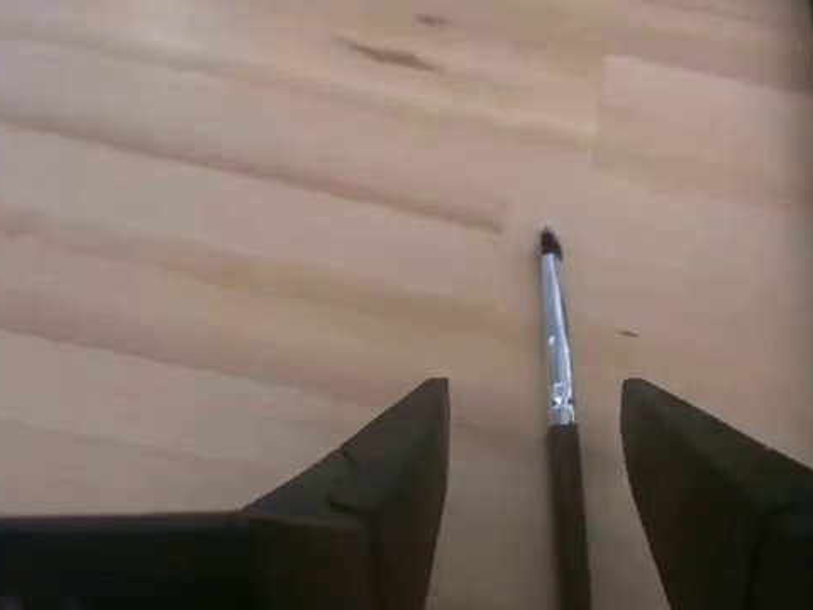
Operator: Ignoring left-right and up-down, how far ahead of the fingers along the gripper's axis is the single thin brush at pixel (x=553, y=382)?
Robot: Approximately 2.2 cm.
